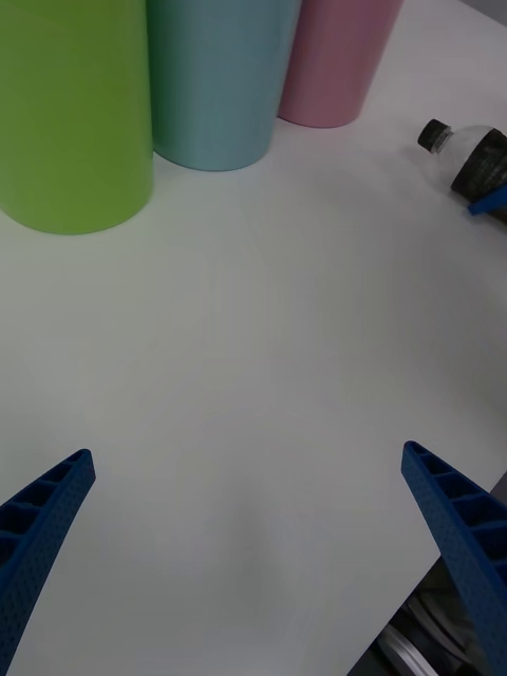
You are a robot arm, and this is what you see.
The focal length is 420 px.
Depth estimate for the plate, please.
There isn't a plate in this view.

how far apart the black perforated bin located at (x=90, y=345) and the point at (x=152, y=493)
I can't see the black perforated bin here.

the depth at the point at (x=143, y=598)?
Approximately 9.8 inches.

Could you estimate how far the point at (x=151, y=161) is from the camera?
Approximately 14.7 inches.

Point to a green bin.
(x=69, y=116)

